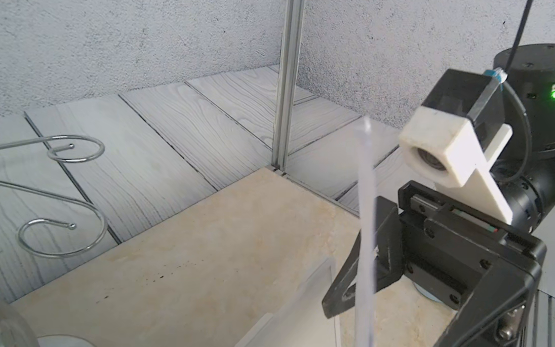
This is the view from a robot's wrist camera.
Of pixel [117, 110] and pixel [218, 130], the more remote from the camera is pixel [218, 130].
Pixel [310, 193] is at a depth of 34.1 inches.
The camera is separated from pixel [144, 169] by 27.5 inches.
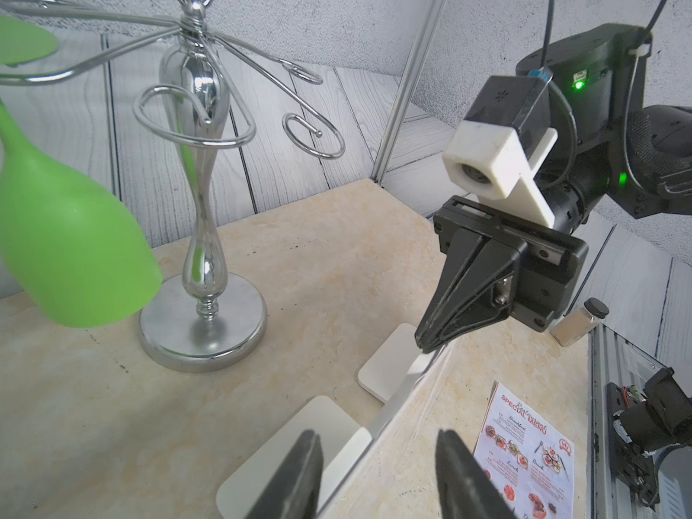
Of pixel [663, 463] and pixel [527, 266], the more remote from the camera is pixel [663, 463].
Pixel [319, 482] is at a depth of 3.8 inches.
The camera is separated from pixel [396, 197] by 35.4 inches.
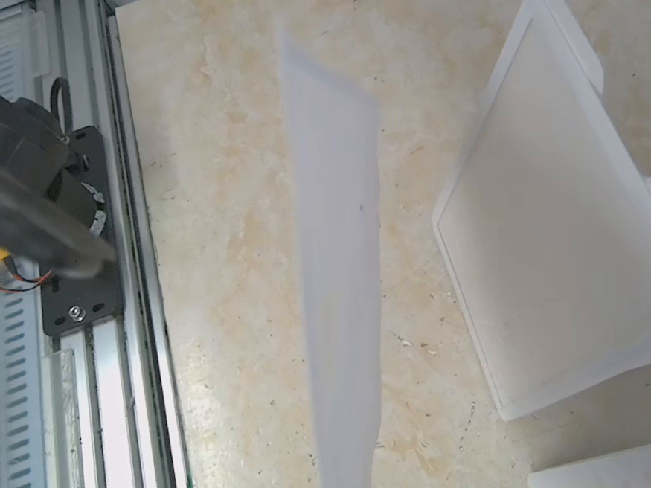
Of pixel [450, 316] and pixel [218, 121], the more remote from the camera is pixel [218, 121].
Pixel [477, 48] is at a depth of 19.3 inches.
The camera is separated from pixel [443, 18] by 20.1 inches.
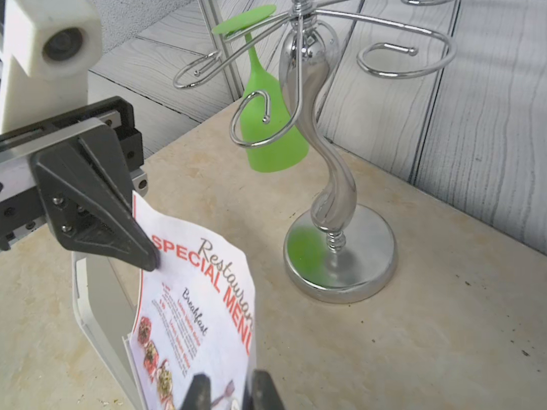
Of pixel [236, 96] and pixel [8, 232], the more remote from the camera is pixel [236, 96].
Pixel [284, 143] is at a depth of 16.0 inches.
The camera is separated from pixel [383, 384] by 14.6 inches.
